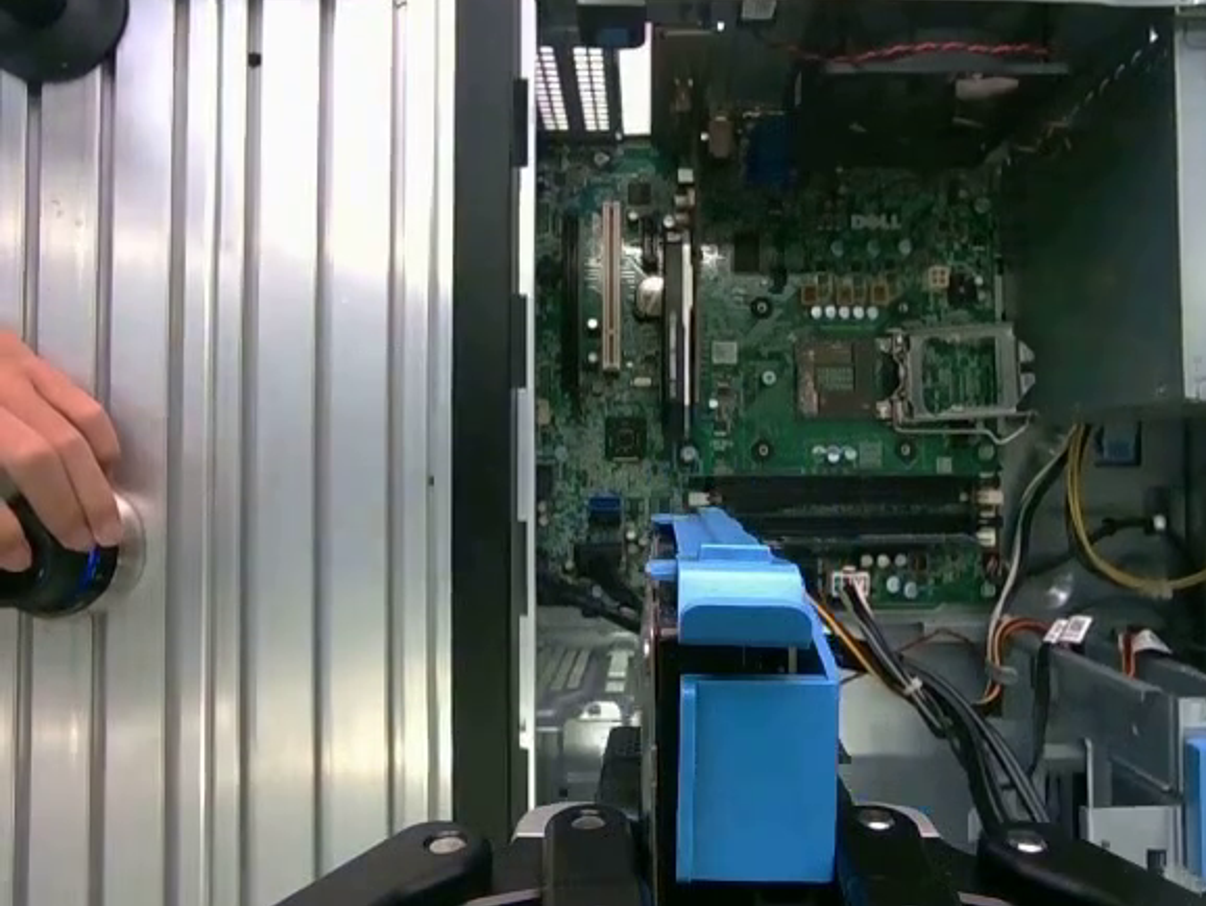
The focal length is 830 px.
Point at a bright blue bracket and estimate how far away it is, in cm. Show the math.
Location: (758, 750)
Opposite edges: (681, 703), (837, 688)
Size in the image = sqrt((837 - 681)^2 + (703 - 688)^2) = 157 px
Actual size: about 2.0 cm
Distance = focal length * actual size / size in the image = 830 * 2.0 / 157 = 10.6 cm
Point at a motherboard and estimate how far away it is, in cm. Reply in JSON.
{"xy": [785, 353], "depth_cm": 43.5}
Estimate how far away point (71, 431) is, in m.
0.398
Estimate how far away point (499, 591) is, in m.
0.272
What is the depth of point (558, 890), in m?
0.092
